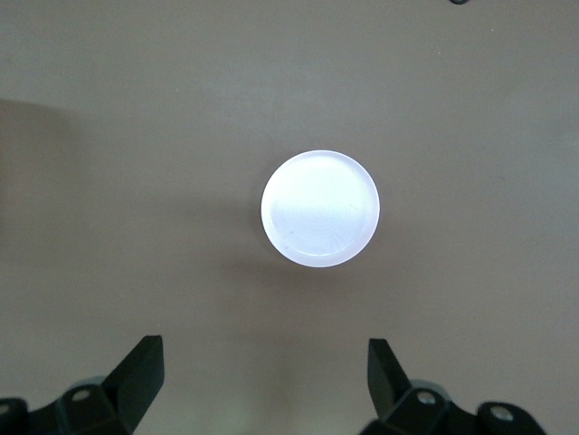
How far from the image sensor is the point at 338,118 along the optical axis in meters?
0.540

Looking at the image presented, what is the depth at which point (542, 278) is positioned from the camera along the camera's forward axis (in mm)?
593

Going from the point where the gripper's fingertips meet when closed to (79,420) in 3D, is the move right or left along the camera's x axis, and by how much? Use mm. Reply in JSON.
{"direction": "left", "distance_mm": 48}

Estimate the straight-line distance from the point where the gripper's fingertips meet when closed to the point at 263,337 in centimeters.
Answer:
46.6

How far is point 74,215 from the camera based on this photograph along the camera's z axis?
562 millimetres

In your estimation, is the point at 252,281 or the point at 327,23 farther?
the point at 252,281

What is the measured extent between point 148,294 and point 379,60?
527 millimetres

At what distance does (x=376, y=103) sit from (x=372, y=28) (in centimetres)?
10.8

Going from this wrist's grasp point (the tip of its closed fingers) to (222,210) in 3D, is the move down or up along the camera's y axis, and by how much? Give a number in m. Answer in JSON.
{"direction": "up", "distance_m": 0.073}

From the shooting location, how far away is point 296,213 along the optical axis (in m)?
0.560

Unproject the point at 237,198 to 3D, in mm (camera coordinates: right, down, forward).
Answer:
(-87, -33, 560)

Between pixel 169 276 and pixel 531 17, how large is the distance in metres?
0.689

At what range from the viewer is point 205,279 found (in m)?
0.585

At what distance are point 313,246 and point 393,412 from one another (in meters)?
0.469

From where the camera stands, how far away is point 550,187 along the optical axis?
0.564m

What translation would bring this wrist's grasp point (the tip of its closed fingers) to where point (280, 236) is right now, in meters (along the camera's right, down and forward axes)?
(-0.007, -0.031, 0.400)

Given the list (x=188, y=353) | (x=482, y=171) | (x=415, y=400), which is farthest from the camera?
(x=188, y=353)

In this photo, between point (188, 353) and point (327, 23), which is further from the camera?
point (188, 353)

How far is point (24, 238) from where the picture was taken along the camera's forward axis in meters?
0.568

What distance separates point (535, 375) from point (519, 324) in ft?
0.349

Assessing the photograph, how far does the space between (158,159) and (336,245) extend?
314mm

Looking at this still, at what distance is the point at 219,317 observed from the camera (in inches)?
23.51

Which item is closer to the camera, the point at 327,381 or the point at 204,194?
the point at 204,194

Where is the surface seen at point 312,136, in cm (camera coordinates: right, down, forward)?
(3.2, -12.8, 54.4)

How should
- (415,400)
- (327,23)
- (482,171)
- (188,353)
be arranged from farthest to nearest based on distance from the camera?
1. (188,353)
2. (482,171)
3. (327,23)
4. (415,400)

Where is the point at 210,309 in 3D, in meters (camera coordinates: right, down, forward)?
(-0.139, 0.154, 0.595)

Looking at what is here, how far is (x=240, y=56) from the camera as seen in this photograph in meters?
0.522
